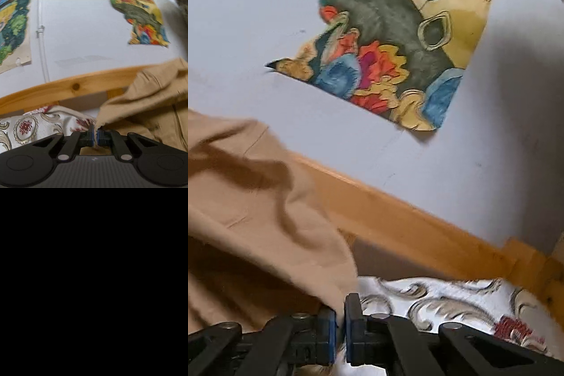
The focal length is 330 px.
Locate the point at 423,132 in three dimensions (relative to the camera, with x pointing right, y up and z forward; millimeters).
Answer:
(64, 75, 439)

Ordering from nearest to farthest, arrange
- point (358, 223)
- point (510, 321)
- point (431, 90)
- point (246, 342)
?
1. point (246, 342)
2. point (510, 321)
3. point (358, 223)
4. point (431, 90)

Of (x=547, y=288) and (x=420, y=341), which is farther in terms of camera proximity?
(x=547, y=288)

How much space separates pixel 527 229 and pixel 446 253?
0.175m

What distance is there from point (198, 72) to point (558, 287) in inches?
21.75

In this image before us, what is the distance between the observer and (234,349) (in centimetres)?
7.3

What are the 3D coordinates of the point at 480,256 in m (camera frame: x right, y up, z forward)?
(0.128, -0.080, 0.387)

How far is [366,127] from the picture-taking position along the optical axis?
0.428 meters

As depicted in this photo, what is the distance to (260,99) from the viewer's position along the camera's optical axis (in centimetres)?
40.5

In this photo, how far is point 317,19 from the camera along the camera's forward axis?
40.6 centimetres

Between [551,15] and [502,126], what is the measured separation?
0.233 meters

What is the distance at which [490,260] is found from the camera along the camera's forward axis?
389mm

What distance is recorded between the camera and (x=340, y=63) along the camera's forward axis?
417 millimetres

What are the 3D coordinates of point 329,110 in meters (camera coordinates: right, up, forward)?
(-0.058, 0.101, 0.419)

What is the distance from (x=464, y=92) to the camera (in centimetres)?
44.2

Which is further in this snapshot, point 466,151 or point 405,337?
point 466,151

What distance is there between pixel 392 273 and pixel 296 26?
1.121ft

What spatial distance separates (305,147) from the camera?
0.417 m

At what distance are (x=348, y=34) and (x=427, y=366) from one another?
1.407 feet

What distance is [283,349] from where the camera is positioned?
70mm

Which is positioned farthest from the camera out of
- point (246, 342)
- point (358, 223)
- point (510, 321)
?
point (358, 223)

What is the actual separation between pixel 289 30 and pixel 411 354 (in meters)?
0.433
